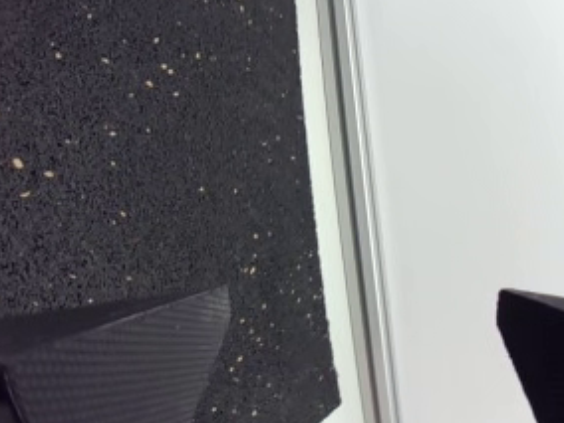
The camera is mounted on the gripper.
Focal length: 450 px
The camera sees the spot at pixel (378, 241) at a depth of 54cm.
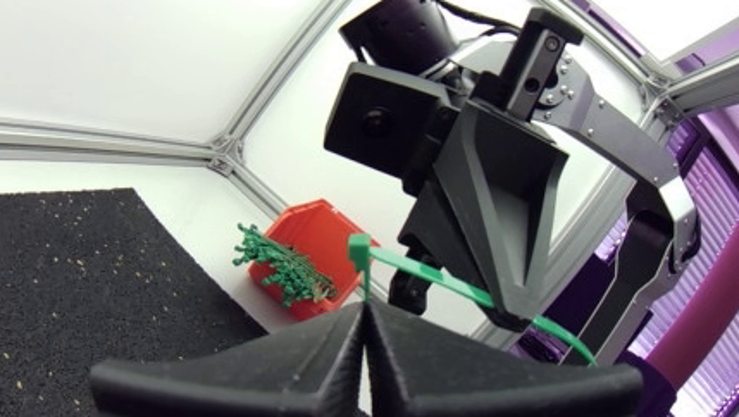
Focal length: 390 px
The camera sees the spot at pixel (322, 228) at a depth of 72cm.
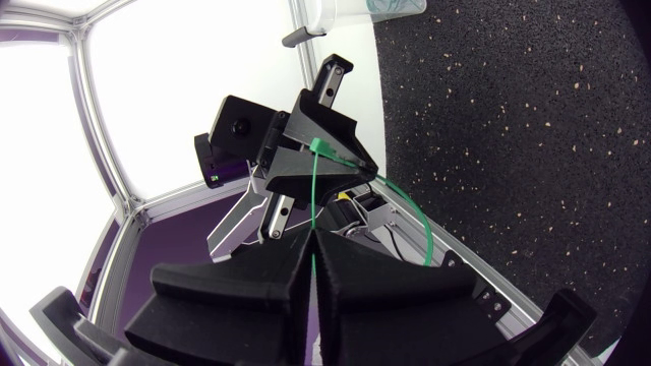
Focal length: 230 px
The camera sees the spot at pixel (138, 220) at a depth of 63cm.
